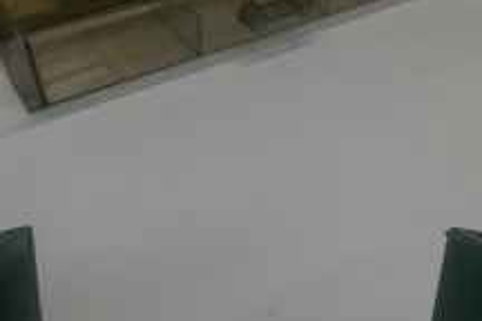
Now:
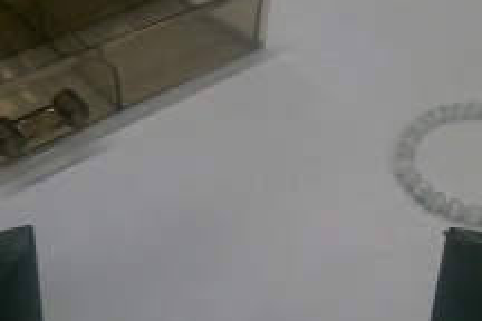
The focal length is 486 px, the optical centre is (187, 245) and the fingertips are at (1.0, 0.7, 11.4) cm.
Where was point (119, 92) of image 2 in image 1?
[328, 1]
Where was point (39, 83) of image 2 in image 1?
out of view
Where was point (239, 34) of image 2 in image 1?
out of view
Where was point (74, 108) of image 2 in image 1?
[304, 1]
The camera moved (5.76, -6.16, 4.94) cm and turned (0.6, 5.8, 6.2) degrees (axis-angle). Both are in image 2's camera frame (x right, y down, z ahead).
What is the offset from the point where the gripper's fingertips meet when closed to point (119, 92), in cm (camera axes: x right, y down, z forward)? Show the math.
In image 1: (328, 1)
Lens distortion: small
Corrected for the turn = (328, 1) rotated by (-0.6, -5.8, -6.2) degrees = (250, 2)
Parallax in x = 250 - 119 = 131 px
Pixels from centre = 250 - 187 = 63 px
Depth = (focal length * move right - pixels from centre * move ahead) / parallax = (486 * 5.76 - 63 * 4.94) / 131 = (2799.36 - 311.22) / 131 = 2488.14 / 131 = 19.0 cm
Right of the camera = (x - centre x) * depth / focal length = (119 - 187) * 19.0 / 486 = -2.7 cm
Down from the camera = (y - centre y) * depth / focal length = (92 - 245) * 19.0 / 486 = -6.0 cm
Offset = (right, down, depth) - fingertips = (-2.7, -6.0, 19.0) - (1.0, 0.7, 11.4) = (-3.7, -6.7, 7.6) cm
Between the fingers? no
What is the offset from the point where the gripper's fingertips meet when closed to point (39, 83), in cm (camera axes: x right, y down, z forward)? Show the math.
In image 1: out of view, so can't triangulate
Depth by eye: about 16.3 cm
Right of the camera = (x - centre x) * depth / focal length = (39 - 187) * 16.3 / 486 = -5.0 cm
Down from the camera = (y - centre y) * depth / focal length = (83 - 245) * 16.3 / 486 = -5.4 cm
Offset = (right, down, depth) - fingertips = (-5.0, -5.4, 16.3) - (1.0, 0.7, 11.4) = (-6.0, -6.1, 4.9) cm
Between the fingers? no
